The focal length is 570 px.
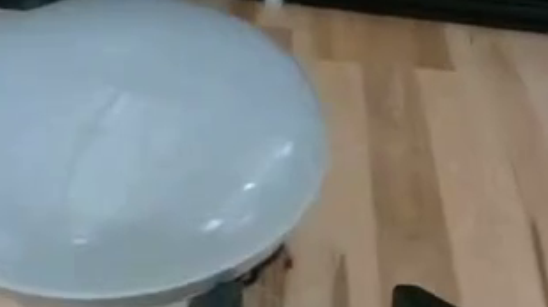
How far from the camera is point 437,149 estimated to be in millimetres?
395

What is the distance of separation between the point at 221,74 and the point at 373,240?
221 mm

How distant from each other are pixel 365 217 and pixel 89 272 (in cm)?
25.6

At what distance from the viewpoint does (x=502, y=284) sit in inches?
12.34

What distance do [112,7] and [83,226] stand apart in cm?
5.9

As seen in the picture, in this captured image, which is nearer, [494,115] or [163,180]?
[163,180]

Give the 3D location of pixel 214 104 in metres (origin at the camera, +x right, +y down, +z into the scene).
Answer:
(-0.013, -0.010, 0.123)

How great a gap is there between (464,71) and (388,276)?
22.6 centimetres

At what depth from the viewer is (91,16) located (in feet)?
0.439

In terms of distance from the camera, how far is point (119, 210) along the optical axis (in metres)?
0.106

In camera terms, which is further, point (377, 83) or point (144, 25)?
point (377, 83)

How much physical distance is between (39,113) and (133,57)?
2.4 cm

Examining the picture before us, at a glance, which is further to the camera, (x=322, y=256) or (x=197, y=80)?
(x=322, y=256)

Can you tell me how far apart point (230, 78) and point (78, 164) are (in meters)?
0.039

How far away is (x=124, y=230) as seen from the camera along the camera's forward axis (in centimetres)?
10.5

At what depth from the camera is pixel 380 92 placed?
436 mm

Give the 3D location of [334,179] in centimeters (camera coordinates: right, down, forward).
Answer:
(3.8, 1.7, 36.2)

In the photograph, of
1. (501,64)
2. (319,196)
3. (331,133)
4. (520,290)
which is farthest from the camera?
(501,64)

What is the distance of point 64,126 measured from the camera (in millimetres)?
114

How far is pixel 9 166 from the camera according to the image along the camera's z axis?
107 mm

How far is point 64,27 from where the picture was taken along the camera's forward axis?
13.0cm

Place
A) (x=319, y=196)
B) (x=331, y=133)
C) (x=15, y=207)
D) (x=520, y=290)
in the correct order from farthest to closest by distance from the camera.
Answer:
(x=331, y=133) > (x=319, y=196) > (x=520, y=290) > (x=15, y=207)

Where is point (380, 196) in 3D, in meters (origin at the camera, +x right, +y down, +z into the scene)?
(0.065, 0.027, 0.354)
